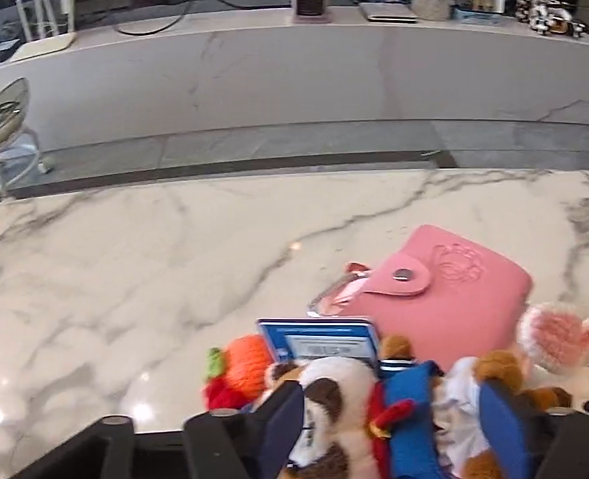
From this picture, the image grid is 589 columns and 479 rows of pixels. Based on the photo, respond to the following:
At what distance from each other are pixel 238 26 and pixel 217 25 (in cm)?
7.3

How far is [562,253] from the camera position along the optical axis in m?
0.364

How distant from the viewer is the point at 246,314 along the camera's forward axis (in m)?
0.330

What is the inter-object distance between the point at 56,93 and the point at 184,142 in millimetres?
433

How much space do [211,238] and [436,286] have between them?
7.92 inches

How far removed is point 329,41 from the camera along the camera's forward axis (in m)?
1.332

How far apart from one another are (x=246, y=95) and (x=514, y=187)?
1.091m

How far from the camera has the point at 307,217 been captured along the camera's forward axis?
1.353 feet

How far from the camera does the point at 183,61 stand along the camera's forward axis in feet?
4.367

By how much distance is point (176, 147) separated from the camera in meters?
1.411

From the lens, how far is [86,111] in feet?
4.534

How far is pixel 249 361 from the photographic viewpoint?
24.7cm

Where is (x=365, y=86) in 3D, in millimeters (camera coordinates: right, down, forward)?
(197, -450, 1424)

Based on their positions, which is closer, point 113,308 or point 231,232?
point 113,308

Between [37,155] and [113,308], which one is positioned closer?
[113,308]

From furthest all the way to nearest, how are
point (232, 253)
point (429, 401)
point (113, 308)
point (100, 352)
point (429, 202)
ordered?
point (429, 202) → point (232, 253) → point (113, 308) → point (100, 352) → point (429, 401)

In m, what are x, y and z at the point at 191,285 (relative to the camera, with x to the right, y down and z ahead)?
(-0.074, 0.032, 0.353)

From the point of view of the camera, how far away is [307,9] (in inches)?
50.27

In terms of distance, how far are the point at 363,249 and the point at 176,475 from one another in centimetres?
29.8

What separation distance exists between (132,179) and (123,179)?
29 mm

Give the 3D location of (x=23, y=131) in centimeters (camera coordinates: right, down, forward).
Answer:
(-76.8, -30.4, 123.7)

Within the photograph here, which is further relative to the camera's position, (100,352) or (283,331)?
(100,352)

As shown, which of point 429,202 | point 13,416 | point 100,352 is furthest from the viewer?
point 429,202
